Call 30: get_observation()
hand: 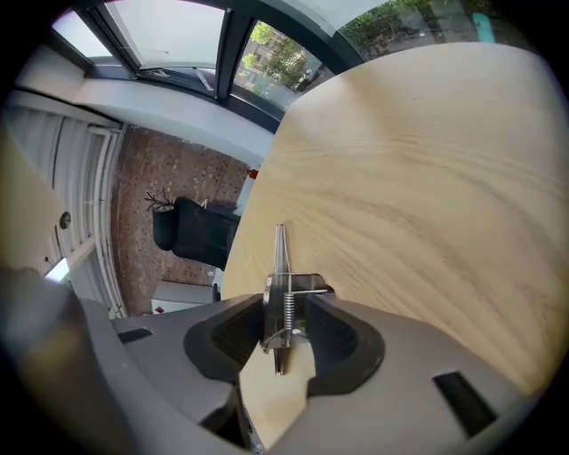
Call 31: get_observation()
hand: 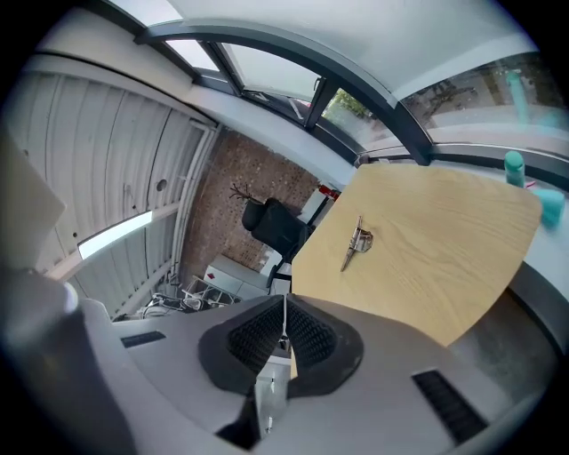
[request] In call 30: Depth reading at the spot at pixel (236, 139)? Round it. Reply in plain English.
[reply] 101 centimetres, roughly.
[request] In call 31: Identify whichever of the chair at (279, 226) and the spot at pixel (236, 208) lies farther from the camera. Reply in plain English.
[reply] Probably the spot at pixel (236, 208).
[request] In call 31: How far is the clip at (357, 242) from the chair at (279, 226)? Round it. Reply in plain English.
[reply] Straight line: 94 centimetres.
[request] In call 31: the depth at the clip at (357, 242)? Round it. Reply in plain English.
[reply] Roughly 32 centimetres from the viewpoint.
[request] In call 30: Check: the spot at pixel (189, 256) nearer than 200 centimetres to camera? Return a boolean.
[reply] True
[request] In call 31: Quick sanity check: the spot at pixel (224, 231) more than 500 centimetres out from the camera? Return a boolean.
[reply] False
